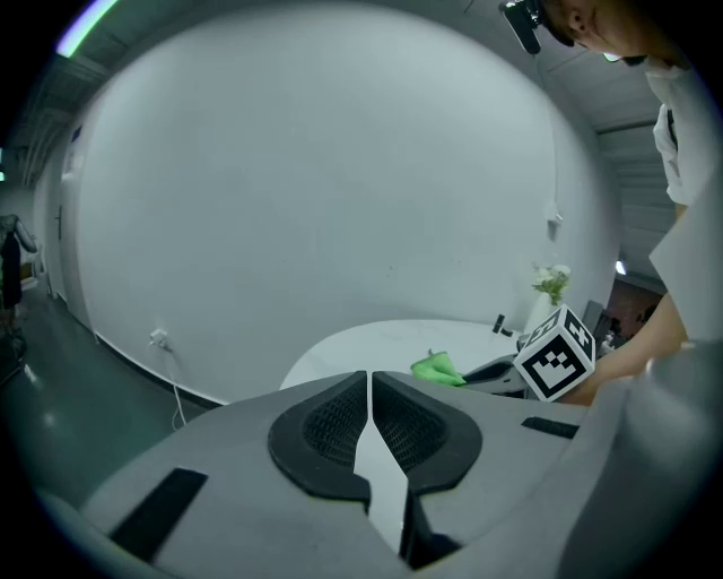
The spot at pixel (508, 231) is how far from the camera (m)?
Roughly 0.534 metres.
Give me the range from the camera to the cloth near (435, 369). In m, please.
Around 0.266 metres.
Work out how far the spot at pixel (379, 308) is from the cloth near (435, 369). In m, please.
Just about 0.307 metres.
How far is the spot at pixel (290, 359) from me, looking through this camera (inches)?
The camera is 22.5 inches from the spot at pixel (290, 359).
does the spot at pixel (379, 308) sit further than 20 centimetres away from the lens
yes
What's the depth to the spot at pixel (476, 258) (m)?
Around 0.549 metres.
